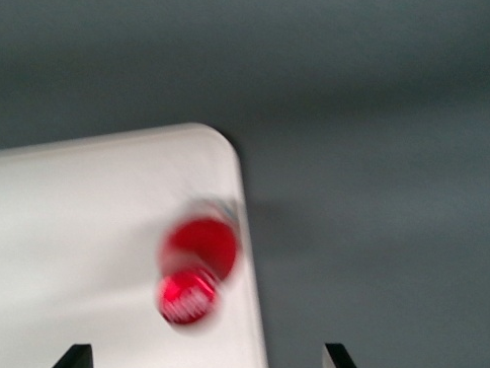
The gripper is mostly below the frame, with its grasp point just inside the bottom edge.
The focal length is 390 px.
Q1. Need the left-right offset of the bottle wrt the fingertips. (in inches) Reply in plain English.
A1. Probably 0.5 in left.

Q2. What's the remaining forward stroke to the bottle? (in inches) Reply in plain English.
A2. 3.6 in from the fingertips.

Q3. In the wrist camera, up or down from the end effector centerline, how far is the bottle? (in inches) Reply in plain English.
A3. Around 0.3 in up, I think.

